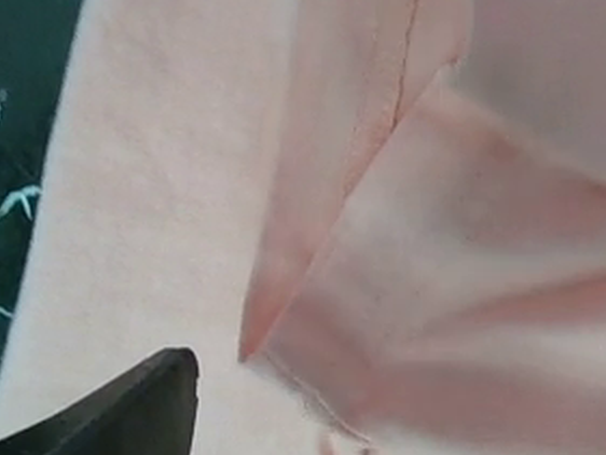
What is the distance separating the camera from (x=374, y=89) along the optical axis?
17.9 centimetres

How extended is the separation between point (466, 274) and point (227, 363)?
0.239 feet

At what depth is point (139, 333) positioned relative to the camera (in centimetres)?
22.8

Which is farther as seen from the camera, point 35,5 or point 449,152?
point 35,5

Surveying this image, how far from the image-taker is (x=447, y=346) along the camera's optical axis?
18.6cm

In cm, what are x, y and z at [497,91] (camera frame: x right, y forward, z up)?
(3.9, 16.6, 2.7)

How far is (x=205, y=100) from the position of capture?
19.7 centimetres

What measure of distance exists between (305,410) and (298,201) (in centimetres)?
5.6

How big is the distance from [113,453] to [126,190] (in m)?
0.112

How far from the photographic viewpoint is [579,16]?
0.522 ft

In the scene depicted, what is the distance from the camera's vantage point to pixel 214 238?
0.209 metres

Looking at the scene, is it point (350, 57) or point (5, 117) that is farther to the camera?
point (5, 117)

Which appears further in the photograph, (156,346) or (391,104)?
(156,346)

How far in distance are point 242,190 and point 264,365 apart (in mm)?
41

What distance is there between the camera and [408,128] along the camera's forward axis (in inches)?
6.92

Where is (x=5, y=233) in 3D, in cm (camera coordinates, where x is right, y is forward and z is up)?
(-7.8, 23.4, -0.2)

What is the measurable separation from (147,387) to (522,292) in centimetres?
8.7

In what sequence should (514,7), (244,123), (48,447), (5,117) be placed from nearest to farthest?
(48,447)
(514,7)
(244,123)
(5,117)

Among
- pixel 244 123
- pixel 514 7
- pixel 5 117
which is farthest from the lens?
pixel 5 117

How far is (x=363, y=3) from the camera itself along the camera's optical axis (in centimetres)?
17.5

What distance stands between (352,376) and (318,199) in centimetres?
4.1

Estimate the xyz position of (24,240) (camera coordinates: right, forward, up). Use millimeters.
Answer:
(-72, 232, -4)

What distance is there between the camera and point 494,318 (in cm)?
18.1
